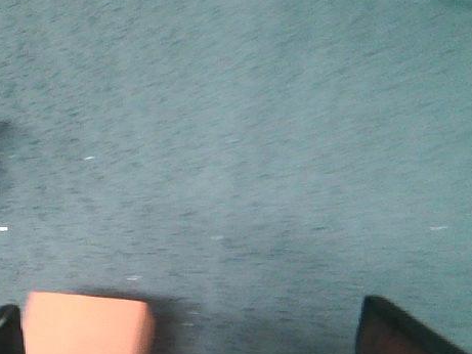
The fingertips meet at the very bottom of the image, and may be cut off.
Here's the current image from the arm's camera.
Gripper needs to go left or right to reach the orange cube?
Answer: left
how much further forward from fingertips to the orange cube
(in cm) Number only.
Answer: 11.0
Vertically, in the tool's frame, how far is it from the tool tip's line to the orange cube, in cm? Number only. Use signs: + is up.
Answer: -8.2
